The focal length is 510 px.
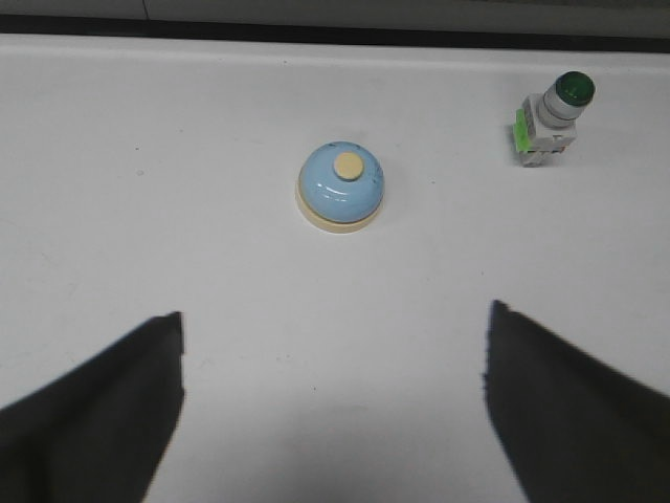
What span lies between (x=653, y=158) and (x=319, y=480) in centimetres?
36.2

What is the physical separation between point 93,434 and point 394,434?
0.898 feet

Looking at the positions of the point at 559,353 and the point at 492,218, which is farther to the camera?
the point at 492,218

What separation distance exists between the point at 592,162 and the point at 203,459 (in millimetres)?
359

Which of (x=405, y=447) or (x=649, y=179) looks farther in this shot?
(x=649, y=179)

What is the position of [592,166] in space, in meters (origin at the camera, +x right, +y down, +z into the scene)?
(0.206, -0.050, 0.416)

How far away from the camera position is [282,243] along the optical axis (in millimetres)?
358

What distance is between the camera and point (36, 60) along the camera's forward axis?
38.2 cm

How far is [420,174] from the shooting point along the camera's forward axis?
0.393 meters

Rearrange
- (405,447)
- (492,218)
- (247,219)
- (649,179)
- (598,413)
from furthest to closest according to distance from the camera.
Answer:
(649,179), (492,218), (247,219), (405,447), (598,413)

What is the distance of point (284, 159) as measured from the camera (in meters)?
0.382

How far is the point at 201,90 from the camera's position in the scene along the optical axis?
39.3 centimetres

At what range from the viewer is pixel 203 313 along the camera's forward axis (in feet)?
1.089

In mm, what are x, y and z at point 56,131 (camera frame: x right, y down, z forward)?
(-196, -68, 363)

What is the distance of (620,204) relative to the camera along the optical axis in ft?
1.333

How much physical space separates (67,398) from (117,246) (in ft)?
0.936

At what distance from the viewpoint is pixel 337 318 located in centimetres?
34.3

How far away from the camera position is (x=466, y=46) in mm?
445

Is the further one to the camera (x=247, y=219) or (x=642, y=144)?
(x=642, y=144)

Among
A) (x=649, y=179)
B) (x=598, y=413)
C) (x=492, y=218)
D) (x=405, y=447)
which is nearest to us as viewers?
(x=598, y=413)

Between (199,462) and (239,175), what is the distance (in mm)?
188

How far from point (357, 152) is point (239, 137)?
9.4 centimetres

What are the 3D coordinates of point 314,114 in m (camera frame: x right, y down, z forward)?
(-0.017, -0.088, 0.400)
